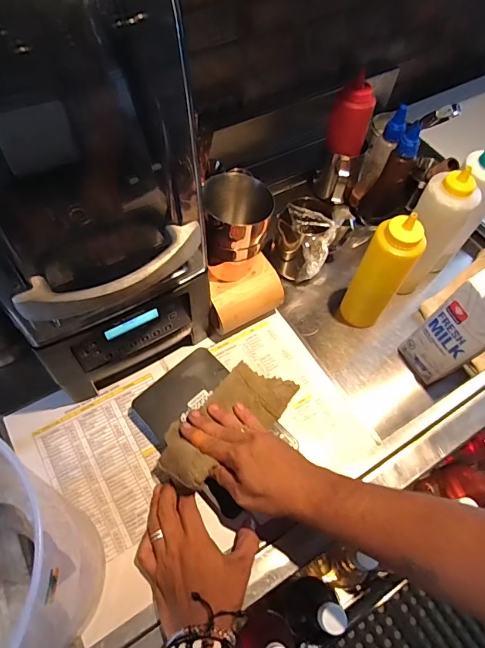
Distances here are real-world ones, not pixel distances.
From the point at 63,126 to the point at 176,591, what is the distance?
517 mm

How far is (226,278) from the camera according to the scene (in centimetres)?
58.2

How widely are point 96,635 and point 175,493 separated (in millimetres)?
160

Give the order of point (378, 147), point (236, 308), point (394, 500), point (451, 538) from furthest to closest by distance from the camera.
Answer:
point (378, 147)
point (236, 308)
point (394, 500)
point (451, 538)

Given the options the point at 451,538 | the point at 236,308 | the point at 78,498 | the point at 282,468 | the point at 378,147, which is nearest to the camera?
the point at 451,538

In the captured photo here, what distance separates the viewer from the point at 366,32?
0.756 metres

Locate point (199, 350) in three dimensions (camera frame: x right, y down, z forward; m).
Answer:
(-0.059, 0.036, 0.580)

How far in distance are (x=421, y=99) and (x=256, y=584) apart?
3.567 ft

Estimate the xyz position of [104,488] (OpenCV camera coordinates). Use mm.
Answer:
(-168, 200, 510)

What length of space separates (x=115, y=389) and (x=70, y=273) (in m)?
0.168

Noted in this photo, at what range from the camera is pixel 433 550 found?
0.348 metres

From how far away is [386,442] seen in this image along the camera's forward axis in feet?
1.829

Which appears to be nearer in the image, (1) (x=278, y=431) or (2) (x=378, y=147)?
(1) (x=278, y=431)

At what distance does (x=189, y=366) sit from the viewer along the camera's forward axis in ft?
1.859

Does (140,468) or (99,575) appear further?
(140,468)

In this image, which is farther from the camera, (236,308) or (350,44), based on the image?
(350,44)

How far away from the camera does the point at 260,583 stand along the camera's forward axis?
467 millimetres

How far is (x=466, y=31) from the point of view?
910 millimetres

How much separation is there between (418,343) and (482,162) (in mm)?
260

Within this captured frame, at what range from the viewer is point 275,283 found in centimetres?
59.7

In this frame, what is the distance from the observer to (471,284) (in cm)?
47.9

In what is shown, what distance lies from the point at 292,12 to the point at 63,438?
0.708 meters

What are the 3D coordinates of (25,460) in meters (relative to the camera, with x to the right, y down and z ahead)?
(-0.267, 0.168, 0.516)
